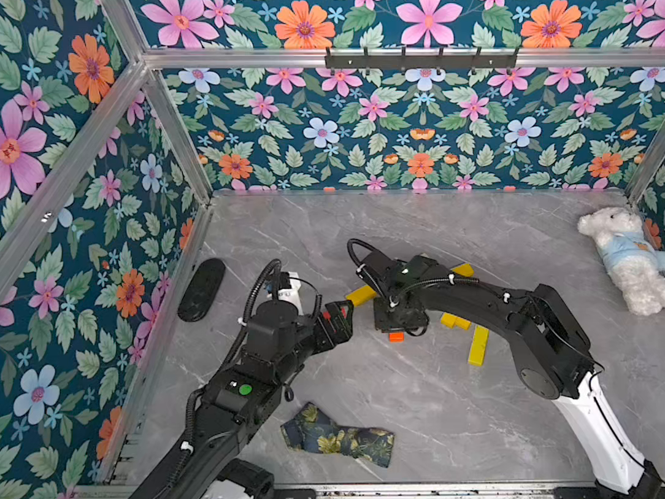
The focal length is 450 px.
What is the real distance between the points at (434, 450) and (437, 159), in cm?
69.4
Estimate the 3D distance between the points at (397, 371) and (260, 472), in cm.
32.3
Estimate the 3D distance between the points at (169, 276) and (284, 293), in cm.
54.2
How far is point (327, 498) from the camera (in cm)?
76.9
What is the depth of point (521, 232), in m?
1.142
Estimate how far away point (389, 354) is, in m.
0.935
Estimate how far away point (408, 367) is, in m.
0.921
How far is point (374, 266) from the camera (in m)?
0.793
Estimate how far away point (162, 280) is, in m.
1.078
